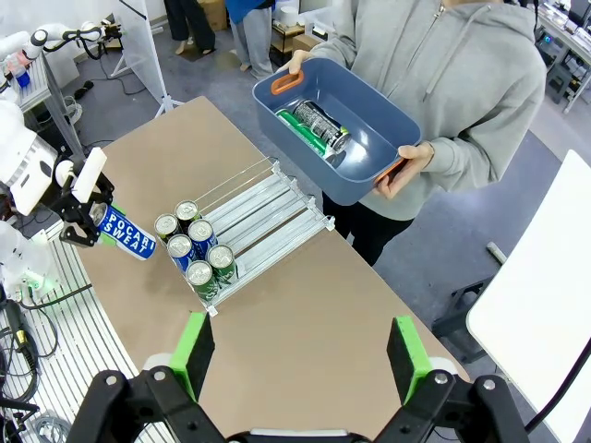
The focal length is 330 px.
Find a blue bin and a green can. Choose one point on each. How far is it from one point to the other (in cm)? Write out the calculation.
Blue bin: pixel (379, 126), depth ≈ 63.5 cm
Green can: pixel (199, 276), depth ≈ 62.3 cm
Offset across the image ≈ 46.2 cm
Depth offset = 63.5 - 62.3 = 1.2 cm
Straight-line distance = √(offset across the image² + depth offset²) = √(46.2² + 1.2²) = 46.2 cm
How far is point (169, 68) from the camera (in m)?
2.467
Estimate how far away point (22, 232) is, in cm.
166.9
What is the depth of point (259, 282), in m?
0.770
